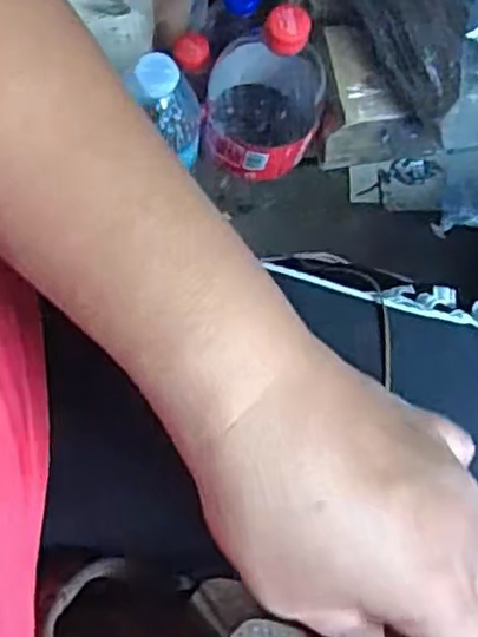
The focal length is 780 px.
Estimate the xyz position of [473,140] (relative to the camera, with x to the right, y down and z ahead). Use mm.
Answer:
(176, -136, 589)

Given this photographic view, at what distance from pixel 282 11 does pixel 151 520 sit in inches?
13.52

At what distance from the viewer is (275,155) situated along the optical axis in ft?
2.07

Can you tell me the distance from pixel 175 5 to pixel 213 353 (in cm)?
51.4

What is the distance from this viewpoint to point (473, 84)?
1.690 ft

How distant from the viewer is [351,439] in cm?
23.7

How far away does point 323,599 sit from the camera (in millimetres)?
238

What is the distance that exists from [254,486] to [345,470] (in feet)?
0.09

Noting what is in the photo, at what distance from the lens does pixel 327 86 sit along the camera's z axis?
625mm

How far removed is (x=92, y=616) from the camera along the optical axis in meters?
0.32

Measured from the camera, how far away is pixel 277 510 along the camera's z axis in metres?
0.23

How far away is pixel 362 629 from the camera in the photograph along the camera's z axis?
0.27 meters

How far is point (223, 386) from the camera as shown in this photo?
0.22 m

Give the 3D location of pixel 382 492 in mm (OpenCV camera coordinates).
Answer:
(41, 49, 234)

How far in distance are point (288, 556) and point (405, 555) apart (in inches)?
1.28

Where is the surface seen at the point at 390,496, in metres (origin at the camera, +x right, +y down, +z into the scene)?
(0.043, 0.050, 0.235)
